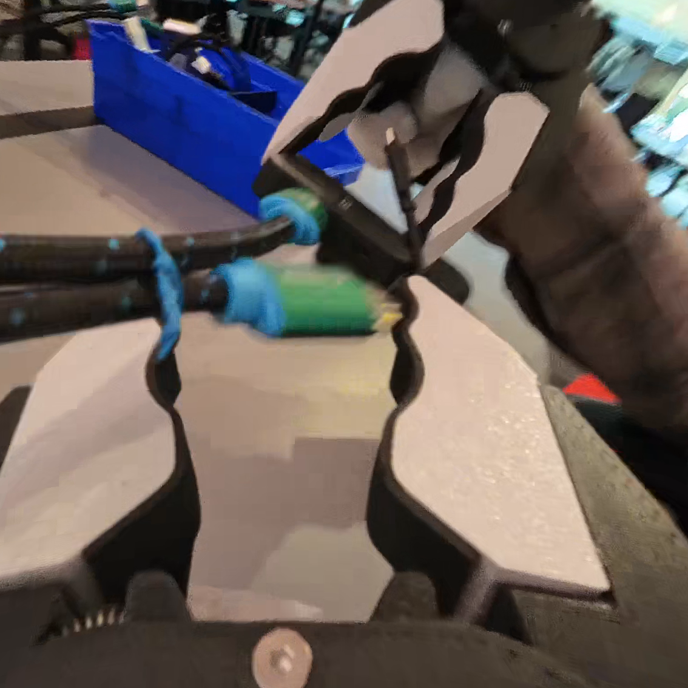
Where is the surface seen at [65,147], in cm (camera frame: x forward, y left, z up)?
(46.8, 29.2, 20.7)

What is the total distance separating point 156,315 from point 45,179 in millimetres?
425

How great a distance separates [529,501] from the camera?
74 mm

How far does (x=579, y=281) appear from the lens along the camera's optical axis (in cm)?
35.3

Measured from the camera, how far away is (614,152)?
321 mm

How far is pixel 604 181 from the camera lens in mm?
322

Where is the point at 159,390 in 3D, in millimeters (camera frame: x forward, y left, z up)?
(89, 35, -9)

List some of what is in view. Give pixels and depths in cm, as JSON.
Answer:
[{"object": "blue bin", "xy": [182, 112], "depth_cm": 48.7}, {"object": "loose plug", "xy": [320, 301], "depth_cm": 9.4}]

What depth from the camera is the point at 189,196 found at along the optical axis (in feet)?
1.62

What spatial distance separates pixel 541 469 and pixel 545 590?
1.9 centimetres

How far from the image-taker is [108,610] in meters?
0.07

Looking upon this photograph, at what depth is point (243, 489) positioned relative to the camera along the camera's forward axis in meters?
0.27

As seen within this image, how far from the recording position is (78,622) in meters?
0.06

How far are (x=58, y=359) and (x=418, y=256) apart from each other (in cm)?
13.8
